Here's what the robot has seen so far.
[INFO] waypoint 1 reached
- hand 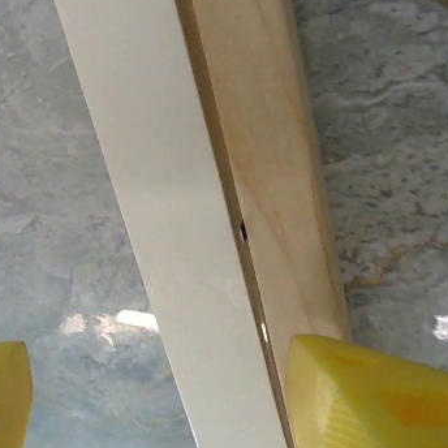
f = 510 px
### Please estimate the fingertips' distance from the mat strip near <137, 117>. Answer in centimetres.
4.7

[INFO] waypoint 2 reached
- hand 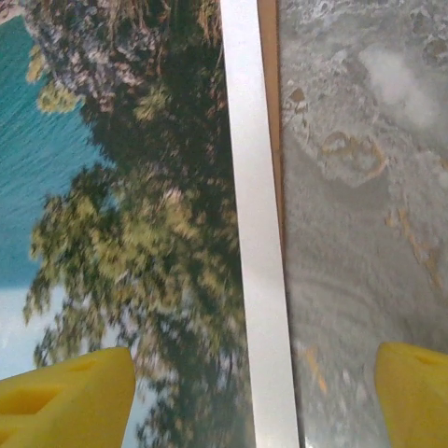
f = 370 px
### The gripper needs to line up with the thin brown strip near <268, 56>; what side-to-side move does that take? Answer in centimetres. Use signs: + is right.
+0.6

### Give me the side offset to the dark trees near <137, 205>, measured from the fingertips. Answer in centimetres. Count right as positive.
-5.2

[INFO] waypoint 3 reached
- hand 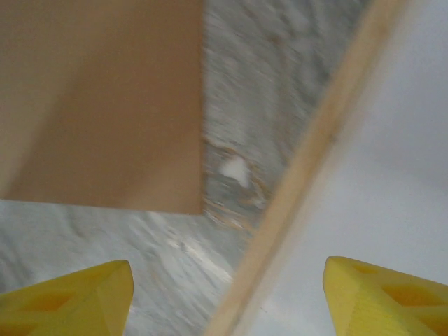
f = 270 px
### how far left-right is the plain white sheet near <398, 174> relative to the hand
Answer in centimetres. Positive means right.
+9.9

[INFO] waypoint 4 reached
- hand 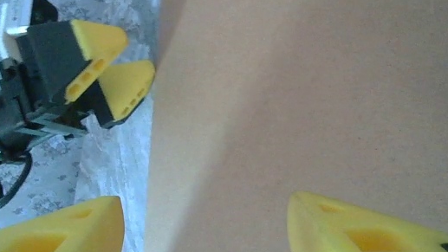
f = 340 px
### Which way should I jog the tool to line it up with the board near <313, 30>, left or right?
right

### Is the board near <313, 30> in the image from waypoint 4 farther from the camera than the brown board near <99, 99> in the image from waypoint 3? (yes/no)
No

